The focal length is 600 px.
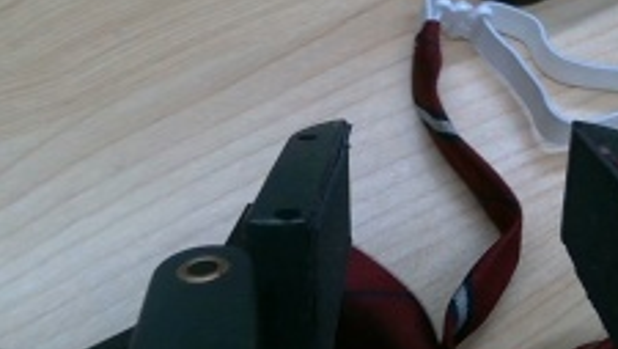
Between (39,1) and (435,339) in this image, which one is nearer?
(435,339)

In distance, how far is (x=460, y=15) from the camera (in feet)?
0.58

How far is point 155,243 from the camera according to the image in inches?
6.18

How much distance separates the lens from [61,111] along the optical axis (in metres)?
0.18

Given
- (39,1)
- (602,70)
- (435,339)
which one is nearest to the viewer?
(435,339)

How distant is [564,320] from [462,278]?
1.03 inches

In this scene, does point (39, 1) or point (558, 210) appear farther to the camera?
point (39, 1)

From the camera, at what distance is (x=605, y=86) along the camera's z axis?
16.6 centimetres

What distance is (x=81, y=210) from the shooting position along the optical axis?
16.3 centimetres

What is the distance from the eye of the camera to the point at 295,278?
0.246 ft

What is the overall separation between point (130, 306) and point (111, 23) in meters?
0.09

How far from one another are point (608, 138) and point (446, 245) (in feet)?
0.22

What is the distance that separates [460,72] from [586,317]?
77mm

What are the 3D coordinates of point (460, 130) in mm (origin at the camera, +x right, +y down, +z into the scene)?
(43, -12, 163)

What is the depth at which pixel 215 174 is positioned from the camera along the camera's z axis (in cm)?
16.4

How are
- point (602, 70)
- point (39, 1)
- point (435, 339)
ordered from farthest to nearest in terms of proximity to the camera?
point (39, 1)
point (602, 70)
point (435, 339)

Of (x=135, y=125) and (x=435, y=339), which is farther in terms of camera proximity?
(x=135, y=125)

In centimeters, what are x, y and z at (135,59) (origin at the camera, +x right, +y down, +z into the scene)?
(-5.0, -3.4, 18.3)

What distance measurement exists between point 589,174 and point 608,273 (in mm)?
15

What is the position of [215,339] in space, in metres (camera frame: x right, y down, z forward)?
(-0.009, 0.016, 0.060)

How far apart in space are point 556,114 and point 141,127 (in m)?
0.11

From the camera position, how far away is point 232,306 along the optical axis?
0.211 feet

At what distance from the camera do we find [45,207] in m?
0.16
